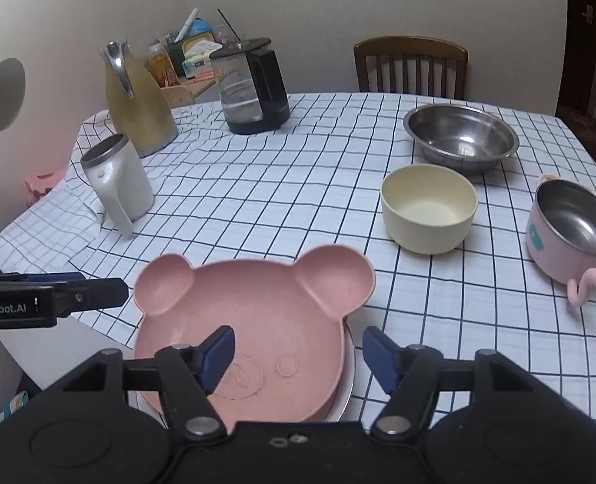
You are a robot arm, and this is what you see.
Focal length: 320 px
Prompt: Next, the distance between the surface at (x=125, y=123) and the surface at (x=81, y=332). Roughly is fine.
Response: 49 cm

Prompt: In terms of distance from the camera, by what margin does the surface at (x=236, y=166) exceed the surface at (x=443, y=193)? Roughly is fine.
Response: 18 cm

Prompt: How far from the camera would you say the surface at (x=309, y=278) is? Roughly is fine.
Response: 31 cm

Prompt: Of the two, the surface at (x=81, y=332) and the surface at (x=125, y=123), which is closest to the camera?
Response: The surface at (x=81, y=332)

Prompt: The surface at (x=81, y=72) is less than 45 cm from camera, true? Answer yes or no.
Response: No

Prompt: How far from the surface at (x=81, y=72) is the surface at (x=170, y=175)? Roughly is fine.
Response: 68 cm

